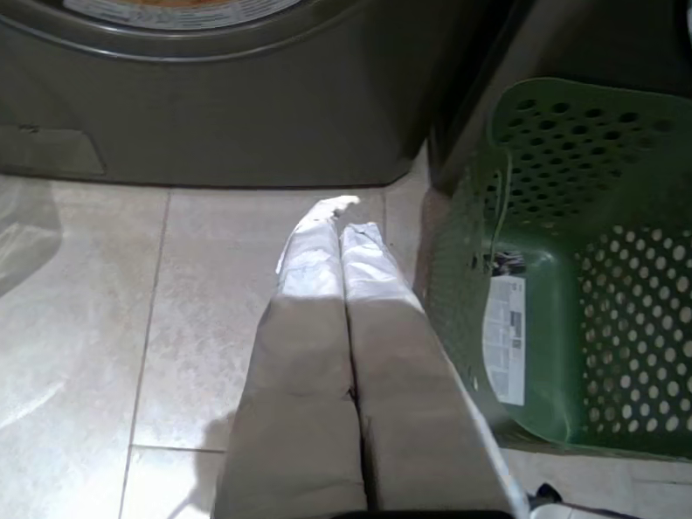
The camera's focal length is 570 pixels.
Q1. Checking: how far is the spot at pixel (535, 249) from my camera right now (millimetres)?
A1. 900 millimetres.

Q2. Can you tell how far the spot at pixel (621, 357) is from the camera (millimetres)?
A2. 746 millimetres.

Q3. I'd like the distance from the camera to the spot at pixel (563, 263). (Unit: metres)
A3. 0.891 metres.

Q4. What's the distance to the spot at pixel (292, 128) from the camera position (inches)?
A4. 29.0 inches.

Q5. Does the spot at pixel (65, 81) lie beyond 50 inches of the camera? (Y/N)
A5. N.

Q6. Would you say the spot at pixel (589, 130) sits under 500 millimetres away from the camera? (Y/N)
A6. N.

